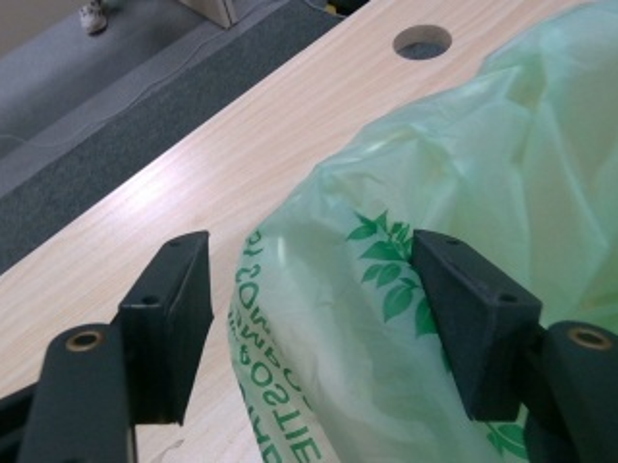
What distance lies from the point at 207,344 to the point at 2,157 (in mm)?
1611

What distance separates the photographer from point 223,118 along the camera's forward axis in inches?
14.66

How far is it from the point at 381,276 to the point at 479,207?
52 mm

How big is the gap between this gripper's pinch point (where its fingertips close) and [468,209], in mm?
51

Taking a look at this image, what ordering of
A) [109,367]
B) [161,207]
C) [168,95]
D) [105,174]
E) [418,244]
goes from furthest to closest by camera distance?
[168,95] → [105,174] → [161,207] → [418,244] → [109,367]

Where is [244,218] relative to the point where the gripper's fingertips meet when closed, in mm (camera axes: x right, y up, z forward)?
(-49, 17, 196)

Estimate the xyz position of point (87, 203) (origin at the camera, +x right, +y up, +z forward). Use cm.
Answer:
(-68.1, 8.7, 123.9)

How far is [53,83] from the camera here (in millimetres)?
1630

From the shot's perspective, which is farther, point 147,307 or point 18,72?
point 18,72

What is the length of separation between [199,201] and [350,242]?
244 millimetres

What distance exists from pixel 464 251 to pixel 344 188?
0.037 meters

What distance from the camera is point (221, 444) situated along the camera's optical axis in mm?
230

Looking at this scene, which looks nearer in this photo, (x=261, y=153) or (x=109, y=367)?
(x=109, y=367)

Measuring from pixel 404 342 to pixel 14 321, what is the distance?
0.317 metres

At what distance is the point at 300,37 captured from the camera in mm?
1485

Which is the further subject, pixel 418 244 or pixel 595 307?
pixel 595 307

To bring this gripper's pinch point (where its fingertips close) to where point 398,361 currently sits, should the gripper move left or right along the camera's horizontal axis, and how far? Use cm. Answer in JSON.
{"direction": "right", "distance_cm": 1.8}

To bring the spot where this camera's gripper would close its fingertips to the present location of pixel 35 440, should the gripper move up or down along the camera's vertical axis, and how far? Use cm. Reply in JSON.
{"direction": "down", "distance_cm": 1.7}

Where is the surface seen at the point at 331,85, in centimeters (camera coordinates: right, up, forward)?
(1.9, 12.8, 37.0)

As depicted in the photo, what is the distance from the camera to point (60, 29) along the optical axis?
185.8cm

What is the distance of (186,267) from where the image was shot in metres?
0.086

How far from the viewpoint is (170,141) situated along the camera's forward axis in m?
1.322

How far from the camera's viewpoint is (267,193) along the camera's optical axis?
319 millimetres

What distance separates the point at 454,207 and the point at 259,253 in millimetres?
59

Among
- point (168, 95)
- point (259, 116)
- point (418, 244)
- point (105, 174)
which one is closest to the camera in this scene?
point (418, 244)

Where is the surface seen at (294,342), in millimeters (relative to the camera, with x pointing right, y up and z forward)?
(-3, -25, 96)

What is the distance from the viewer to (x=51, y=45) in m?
1.800
